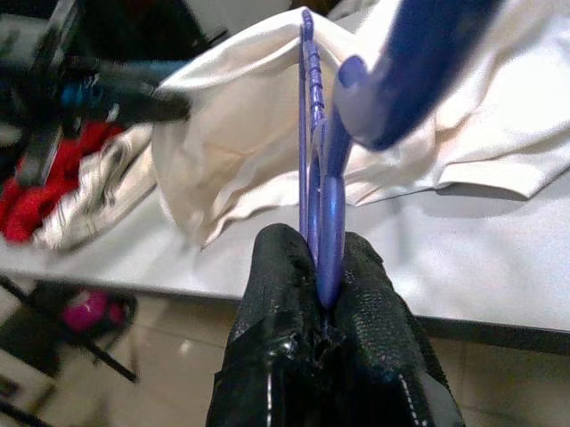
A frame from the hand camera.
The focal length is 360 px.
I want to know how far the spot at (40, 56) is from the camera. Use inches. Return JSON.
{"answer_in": 6.9}
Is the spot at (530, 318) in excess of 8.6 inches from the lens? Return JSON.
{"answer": false}
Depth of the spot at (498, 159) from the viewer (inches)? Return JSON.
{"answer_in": 7.2}
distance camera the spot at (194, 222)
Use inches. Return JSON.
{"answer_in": 11.1}
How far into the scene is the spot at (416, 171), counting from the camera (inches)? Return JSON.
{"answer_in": 8.1}
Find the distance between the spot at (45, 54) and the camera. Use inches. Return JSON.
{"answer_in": 7.0}
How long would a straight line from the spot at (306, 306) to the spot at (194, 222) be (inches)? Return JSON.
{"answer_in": 9.2}
